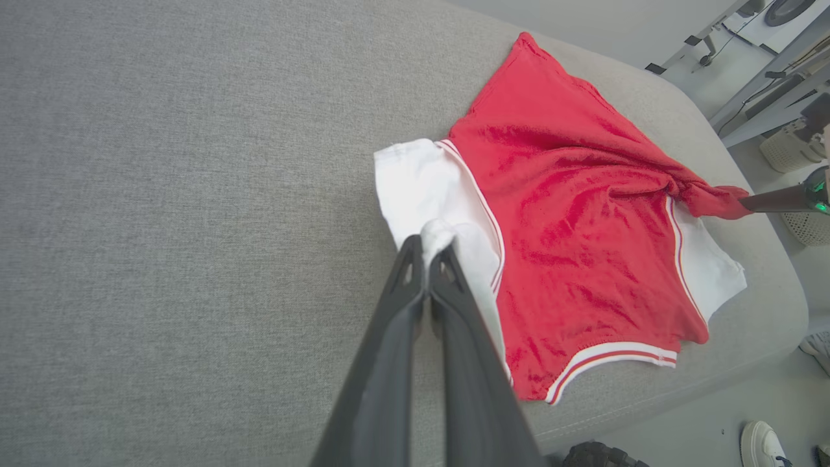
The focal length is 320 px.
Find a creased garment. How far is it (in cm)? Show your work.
Location: (570, 215)
Edges: (474, 101), (679, 352)
Size in the image = sqrt((679 - 474)^2 + (352 - 101)^2) = 324 px
Real size: about 30.2 cm
Depth = focal length * real size / size in the image = 320 * 30.2 / 324 = 29.8 cm
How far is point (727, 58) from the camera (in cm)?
230.2
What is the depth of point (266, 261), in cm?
19.1
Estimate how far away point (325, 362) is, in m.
0.185
